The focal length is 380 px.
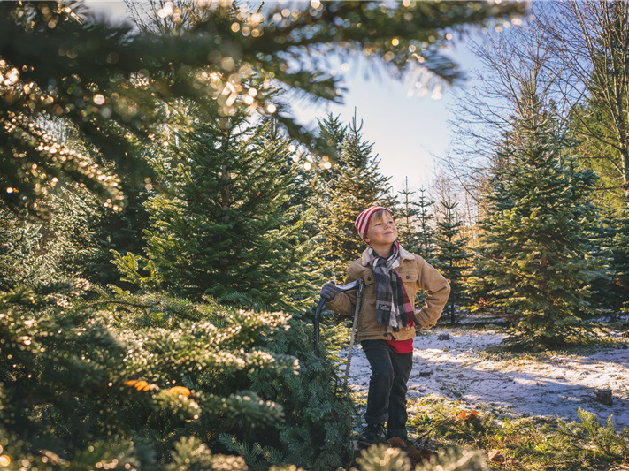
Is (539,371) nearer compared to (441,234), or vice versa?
(539,371)

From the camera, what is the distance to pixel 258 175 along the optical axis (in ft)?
15.2

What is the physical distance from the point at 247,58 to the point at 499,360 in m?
7.06

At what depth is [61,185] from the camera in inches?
50.2

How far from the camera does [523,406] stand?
416 centimetres

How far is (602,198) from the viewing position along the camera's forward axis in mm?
18716

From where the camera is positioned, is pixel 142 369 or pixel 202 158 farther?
pixel 202 158

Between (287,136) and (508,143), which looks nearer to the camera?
(287,136)

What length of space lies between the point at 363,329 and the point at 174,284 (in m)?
2.39

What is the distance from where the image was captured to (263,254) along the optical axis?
412 cm

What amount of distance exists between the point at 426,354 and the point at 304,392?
5626 mm

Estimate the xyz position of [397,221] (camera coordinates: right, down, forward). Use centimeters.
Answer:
(289, -49, 1304)

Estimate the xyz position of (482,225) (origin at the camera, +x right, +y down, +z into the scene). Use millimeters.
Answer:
(5916, -343, 13157)

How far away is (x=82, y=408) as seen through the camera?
1557 mm

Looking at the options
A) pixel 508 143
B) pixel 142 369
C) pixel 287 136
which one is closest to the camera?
pixel 142 369

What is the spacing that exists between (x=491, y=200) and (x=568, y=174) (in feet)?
8.87

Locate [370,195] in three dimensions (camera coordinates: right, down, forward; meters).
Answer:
(1.66, -1.18, 11.14)

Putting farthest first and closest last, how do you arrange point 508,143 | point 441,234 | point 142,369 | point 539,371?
point 508,143, point 441,234, point 539,371, point 142,369

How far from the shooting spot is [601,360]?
589cm

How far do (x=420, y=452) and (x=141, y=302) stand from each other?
6.46 feet

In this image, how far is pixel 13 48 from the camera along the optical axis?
32.1 inches

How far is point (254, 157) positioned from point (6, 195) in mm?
3432

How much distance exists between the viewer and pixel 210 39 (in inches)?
30.2
